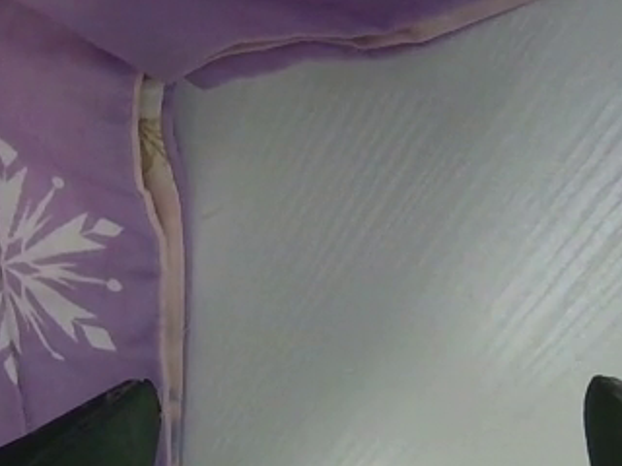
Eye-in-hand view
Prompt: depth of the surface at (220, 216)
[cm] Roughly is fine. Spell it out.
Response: twenty-one centimetres

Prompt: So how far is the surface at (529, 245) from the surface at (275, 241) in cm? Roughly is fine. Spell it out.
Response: seven centimetres

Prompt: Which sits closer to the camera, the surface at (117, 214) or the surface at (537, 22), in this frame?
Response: the surface at (537, 22)

